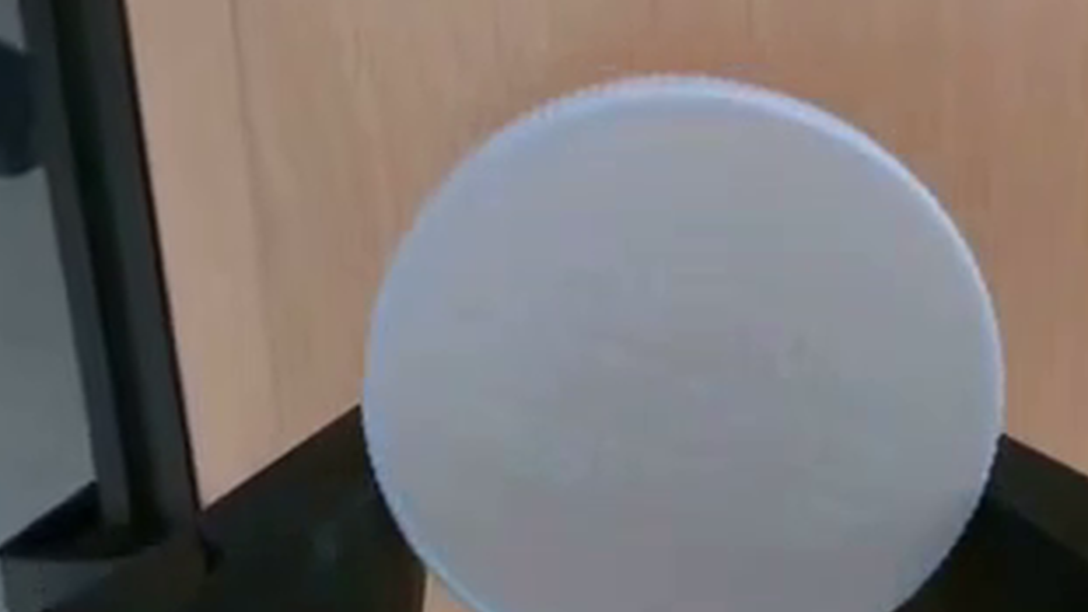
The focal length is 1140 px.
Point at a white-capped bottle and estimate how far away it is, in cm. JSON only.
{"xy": [687, 372], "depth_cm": 7.6}
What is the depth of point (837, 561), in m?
0.078
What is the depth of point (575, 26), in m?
0.145
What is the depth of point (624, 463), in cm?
7.7
